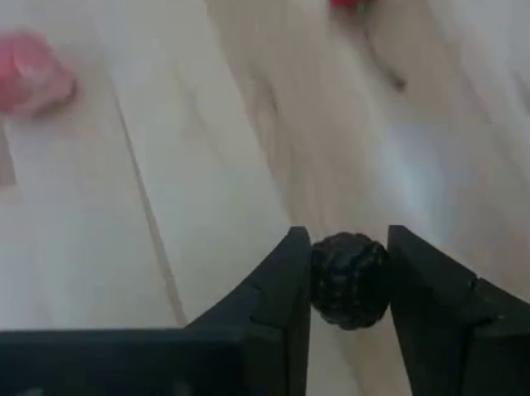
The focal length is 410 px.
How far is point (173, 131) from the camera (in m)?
0.149
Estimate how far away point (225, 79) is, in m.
0.152
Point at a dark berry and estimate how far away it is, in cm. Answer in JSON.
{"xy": [350, 265], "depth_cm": 9.6}
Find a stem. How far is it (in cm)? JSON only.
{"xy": [389, 73], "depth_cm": 14.9}
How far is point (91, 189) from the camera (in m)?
0.146
